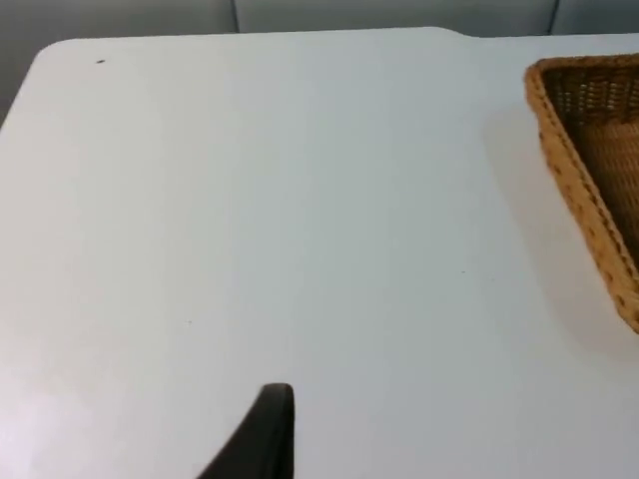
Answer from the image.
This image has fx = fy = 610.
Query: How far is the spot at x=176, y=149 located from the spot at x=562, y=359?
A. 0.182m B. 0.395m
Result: B
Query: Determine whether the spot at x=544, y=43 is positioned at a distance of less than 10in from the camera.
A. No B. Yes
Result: A
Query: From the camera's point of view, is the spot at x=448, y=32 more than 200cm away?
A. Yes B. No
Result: B
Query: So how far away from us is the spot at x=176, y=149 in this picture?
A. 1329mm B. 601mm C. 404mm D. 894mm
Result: B
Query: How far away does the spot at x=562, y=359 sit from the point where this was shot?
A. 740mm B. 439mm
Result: B
